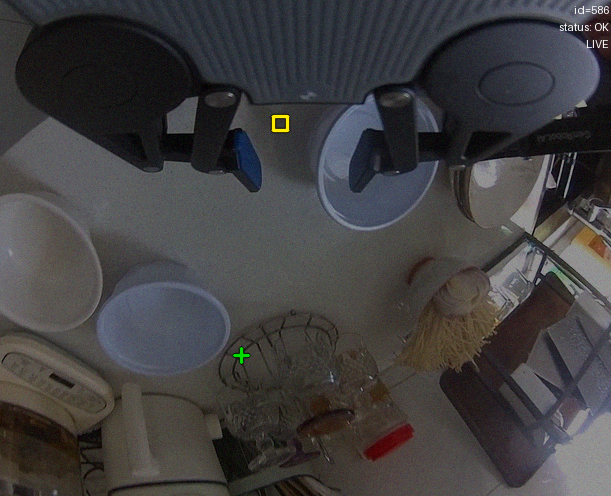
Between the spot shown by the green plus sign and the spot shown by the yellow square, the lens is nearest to the spot shown by the yellow square.
